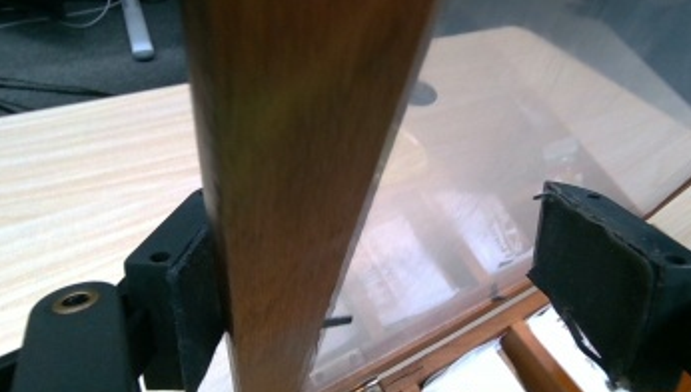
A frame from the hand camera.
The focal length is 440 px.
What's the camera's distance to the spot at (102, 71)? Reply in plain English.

The depth at the spot at (102, 71) is 56.6 in.

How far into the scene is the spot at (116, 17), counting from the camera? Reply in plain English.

The distance between the lens and the spot at (116, 17) is 66.5 in.

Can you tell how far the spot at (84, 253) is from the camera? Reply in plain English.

Looking through the camera, the spot at (84, 253) is about 10.4 in away.

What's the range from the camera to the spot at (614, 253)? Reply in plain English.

The distance from the camera to the spot at (614, 253) comes out to 2.8 in.

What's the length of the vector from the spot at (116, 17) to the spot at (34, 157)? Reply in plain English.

The spot at (34, 157) lies at a distance from the spot at (116, 17) of about 65.7 in.

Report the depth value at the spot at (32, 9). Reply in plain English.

The camera is separated from the spot at (32, 9) by 55.2 in.

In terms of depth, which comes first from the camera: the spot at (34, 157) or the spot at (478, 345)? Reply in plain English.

In the comparison between the spot at (34, 157) and the spot at (478, 345), the closer to the camera is the spot at (478, 345).

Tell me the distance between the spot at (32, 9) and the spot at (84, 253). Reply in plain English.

The real-world distance between the spot at (32, 9) and the spot at (84, 253) is approximately 61.3 in.

